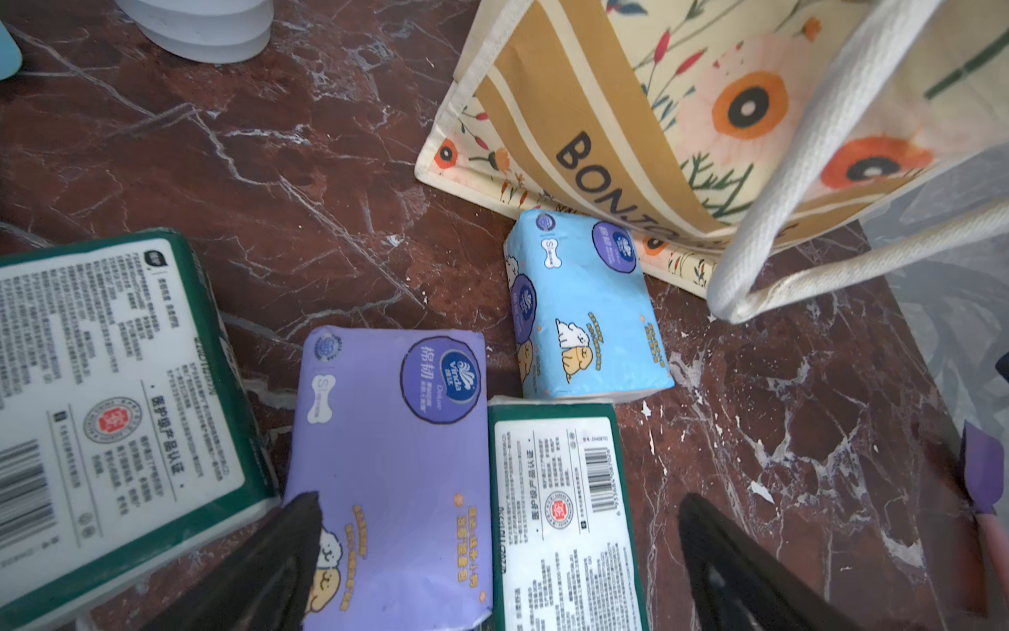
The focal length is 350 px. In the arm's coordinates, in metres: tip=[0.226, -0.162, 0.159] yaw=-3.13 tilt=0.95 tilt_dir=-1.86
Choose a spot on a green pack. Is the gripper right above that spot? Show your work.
Green pack: at (556, 514)
Where the gripper would land: (433, 500)
Offset right in the image ≈ 0.067 m
Offset up in the image ≈ -0.007 m
Image right, in the arm's axes = (cos(yaw), sin(yaw)) = (cos(-3.13), sin(-3.13)) = (-1.000, -0.012)
Image up, in the arm's axes = (-sin(yaw), cos(yaw)) = (0.012, -1.000)
Move = offset right * image right + offset up * image up = 0.067 * (-1.000, -0.012) + (-0.007) * (0.012, -1.000) = (-0.067, 0.006) m
New position = tip + move = (0.226, -0.162) + (-0.067, 0.006) = (0.159, -0.156) m
Distance to move = sqrt((-0.067)^2 + 0.006^2) = 0.067 m
Lined up (within 0.02 m)? 0.067 >= 0.02, so no
